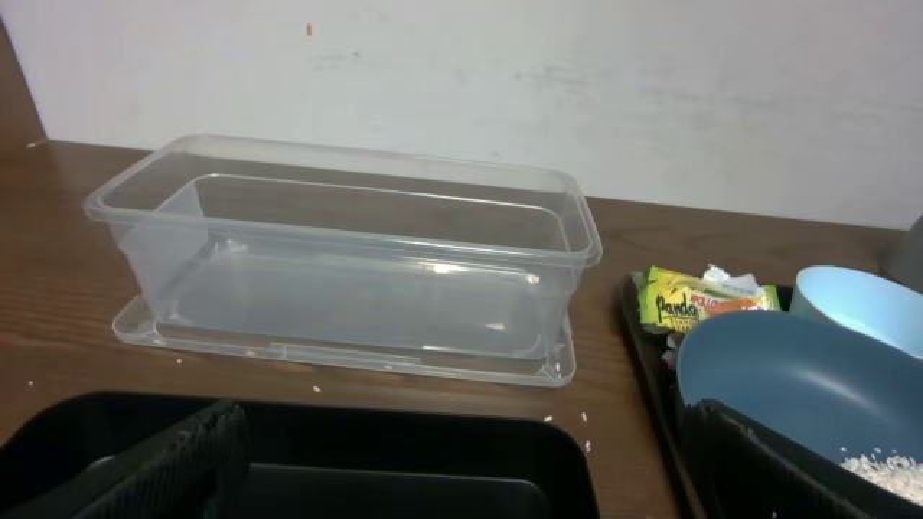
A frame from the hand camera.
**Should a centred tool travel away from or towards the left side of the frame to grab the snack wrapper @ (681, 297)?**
away from

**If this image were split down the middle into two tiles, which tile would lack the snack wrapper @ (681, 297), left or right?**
left

